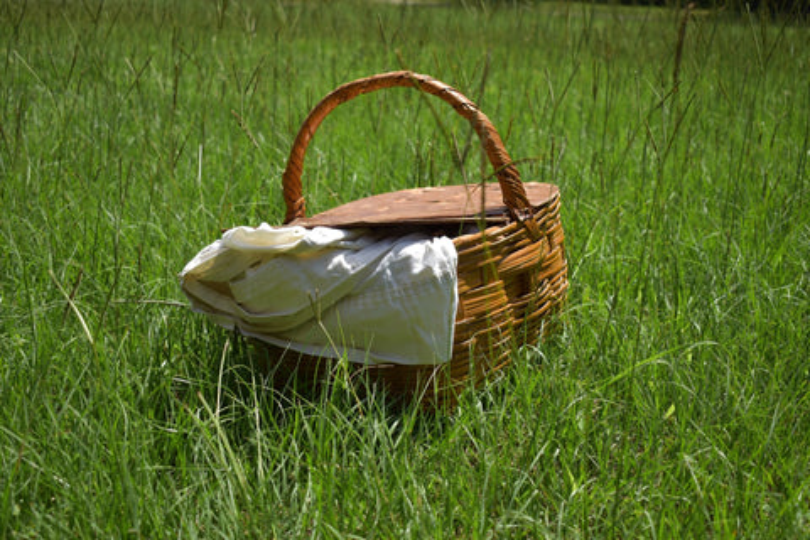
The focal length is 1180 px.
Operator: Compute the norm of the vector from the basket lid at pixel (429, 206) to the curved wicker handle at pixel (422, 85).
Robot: about 0.15 m
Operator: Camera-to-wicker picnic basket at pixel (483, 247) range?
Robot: about 1.33 m
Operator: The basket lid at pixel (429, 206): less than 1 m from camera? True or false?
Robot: false
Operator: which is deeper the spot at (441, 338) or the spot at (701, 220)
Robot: the spot at (701, 220)
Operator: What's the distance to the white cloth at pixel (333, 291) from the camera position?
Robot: about 1.32 m
